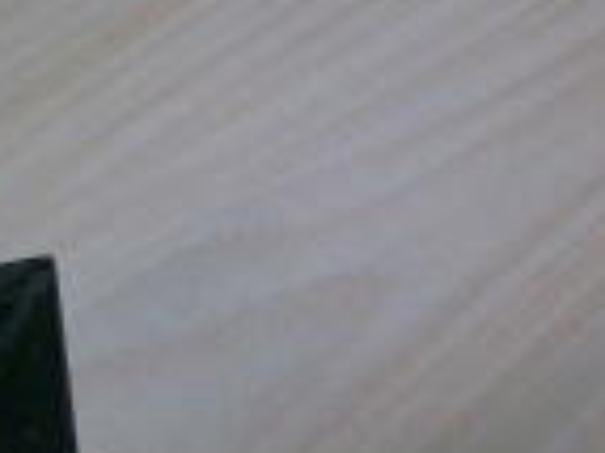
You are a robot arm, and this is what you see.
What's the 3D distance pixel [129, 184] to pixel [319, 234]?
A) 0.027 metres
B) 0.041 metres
B
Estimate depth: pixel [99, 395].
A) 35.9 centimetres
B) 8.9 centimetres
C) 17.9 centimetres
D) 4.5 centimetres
C
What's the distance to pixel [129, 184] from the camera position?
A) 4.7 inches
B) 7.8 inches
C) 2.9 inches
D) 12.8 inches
B
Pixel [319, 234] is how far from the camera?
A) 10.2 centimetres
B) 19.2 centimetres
B
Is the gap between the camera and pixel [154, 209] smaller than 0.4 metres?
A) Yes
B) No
A
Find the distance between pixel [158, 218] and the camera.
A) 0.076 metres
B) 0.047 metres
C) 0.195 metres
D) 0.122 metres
C
